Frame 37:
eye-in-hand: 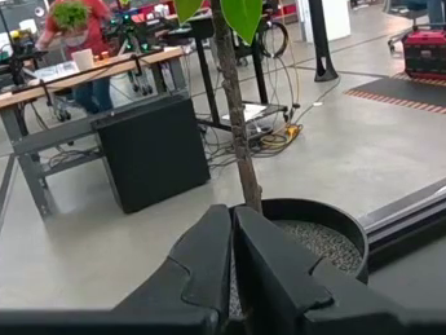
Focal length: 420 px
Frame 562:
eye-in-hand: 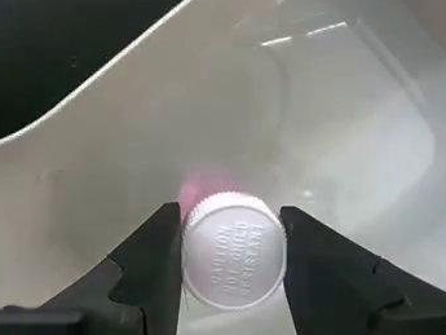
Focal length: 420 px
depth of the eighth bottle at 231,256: 10 cm
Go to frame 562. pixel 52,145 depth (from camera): 14 cm
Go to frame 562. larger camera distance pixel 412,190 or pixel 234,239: pixel 412,190
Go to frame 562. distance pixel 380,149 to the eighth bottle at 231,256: 11 cm
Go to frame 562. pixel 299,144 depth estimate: 18 cm
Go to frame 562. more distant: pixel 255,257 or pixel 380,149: pixel 380,149
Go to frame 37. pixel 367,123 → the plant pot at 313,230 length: 219 cm
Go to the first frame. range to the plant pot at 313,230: 28 cm
